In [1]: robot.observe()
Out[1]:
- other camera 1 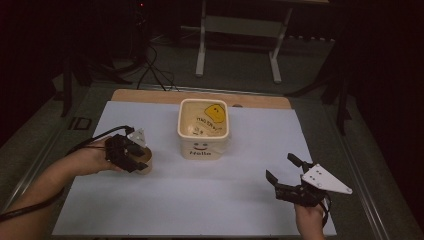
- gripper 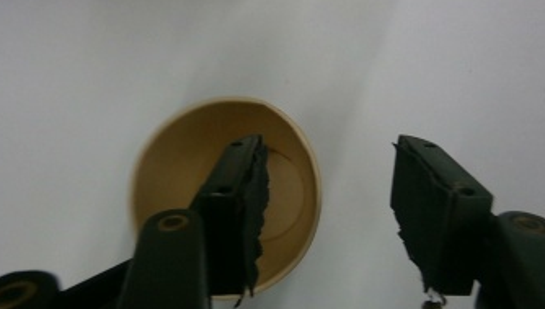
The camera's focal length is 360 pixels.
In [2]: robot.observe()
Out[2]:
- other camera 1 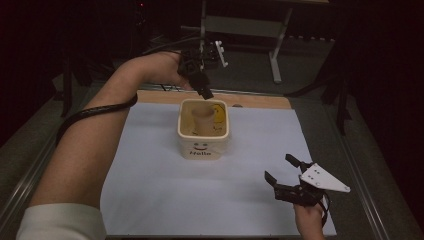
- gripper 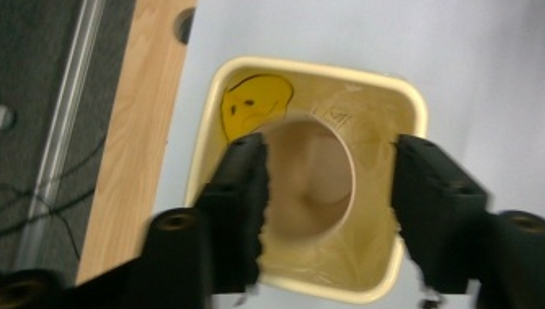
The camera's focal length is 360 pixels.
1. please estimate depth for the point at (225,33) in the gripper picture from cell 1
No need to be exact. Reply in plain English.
The z-distance from the camera to the point at (225,33) in the gripper picture from cell 1 is 22 cm.
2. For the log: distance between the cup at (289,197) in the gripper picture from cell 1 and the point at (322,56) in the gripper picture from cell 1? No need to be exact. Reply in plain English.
The distance from the cup at (289,197) in the gripper picture from cell 1 to the point at (322,56) in the gripper picture from cell 1 is 9 cm.
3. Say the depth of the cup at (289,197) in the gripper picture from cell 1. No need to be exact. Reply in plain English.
The camera is separated from the cup at (289,197) in the gripper picture from cell 1 by 21 cm.
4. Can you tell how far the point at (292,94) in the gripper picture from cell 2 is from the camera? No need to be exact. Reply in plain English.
In camera coordinates, the point at (292,94) in the gripper picture from cell 2 has a depth of 30 cm.
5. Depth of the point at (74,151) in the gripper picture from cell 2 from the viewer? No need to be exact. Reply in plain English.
The camera sees the point at (74,151) in the gripper picture from cell 2 at a depth of 127 cm.
